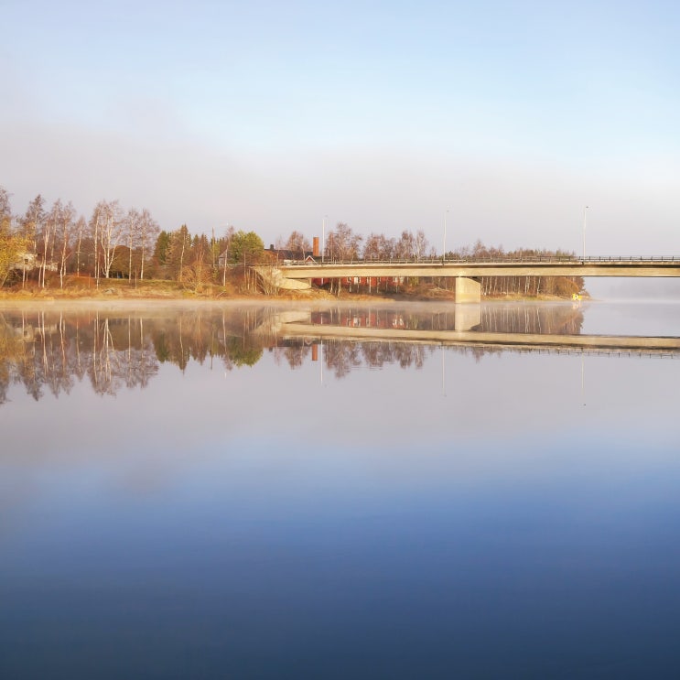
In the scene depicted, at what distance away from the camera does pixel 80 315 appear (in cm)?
5866

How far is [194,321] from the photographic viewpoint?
2087 inches

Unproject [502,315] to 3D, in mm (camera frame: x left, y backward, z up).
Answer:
(-18916, -78312, 2869)

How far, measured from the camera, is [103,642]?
5.93 m

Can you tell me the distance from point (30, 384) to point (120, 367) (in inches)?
178

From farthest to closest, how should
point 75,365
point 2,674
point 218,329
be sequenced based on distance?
1. point 218,329
2. point 75,365
3. point 2,674

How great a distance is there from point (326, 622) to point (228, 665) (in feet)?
3.48

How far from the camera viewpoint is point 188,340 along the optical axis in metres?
35.8

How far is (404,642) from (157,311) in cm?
6670

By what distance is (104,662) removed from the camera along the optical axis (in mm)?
5617

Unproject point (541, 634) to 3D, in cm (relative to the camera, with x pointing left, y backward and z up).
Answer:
(-183, -612, -267)

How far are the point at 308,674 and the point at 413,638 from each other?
106 cm

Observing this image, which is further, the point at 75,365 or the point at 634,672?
the point at 75,365

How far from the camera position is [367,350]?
33.7 meters

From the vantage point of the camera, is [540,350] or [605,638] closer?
[605,638]

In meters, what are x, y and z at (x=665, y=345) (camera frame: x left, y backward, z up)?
(-19.01, -39.34, -0.32)

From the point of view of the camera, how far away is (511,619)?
6391 mm

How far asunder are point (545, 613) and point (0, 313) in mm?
62357

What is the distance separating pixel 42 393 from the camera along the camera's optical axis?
18594 millimetres

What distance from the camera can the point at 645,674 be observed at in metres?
5.53

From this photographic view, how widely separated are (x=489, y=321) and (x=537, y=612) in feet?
192

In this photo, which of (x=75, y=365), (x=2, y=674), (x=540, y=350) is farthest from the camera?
(x=540, y=350)
